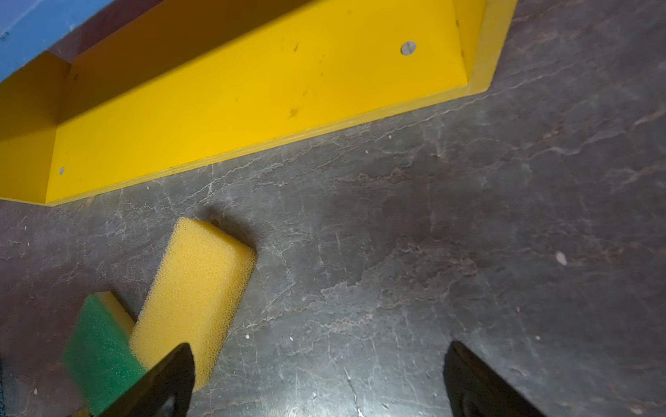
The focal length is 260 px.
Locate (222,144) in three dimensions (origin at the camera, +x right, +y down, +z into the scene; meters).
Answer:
(-0.098, -0.053, 0.225)

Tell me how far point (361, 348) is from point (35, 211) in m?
0.484

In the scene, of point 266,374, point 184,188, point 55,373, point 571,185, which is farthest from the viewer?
point 55,373

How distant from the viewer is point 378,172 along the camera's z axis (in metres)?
0.185

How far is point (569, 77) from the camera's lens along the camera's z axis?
0.516 ft

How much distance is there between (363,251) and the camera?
7.07 inches

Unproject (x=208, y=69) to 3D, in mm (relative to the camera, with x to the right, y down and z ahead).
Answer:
(-121, -124, 246)

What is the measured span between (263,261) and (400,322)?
4.24 inches

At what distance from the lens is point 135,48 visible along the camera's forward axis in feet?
0.974

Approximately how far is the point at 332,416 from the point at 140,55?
1.264 feet

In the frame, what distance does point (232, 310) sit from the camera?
19.8 cm

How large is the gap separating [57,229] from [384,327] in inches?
16.58

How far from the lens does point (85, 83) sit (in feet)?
1.069

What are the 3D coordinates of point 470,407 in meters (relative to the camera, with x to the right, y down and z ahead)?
(0.043, 0.059, 0.085)

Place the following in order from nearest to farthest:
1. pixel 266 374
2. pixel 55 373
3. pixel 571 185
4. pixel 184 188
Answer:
pixel 571 185 < pixel 266 374 < pixel 184 188 < pixel 55 373

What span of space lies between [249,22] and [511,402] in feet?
0.951

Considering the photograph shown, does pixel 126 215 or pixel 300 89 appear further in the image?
pixel 126 215

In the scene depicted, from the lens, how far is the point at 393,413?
0.157 meters

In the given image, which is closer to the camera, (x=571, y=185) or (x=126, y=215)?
(x=571, y=185)

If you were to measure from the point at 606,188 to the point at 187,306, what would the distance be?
0.867 feet

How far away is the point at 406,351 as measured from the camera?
0.527 ft

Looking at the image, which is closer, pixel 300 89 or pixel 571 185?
pixel 571 185

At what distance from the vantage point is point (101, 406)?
211mm
